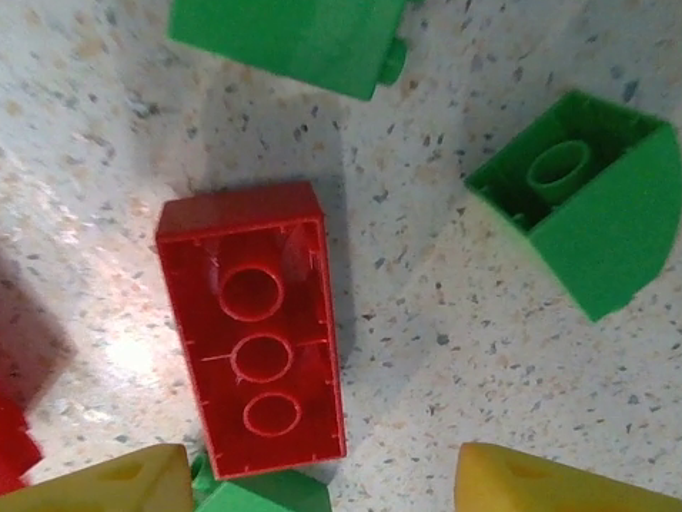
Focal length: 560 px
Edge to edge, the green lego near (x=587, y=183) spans 31 millimeters.
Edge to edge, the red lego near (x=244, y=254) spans 31 millimeters.
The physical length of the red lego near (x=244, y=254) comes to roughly 66 millimeters.
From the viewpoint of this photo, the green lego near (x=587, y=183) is 109 millimeters away.
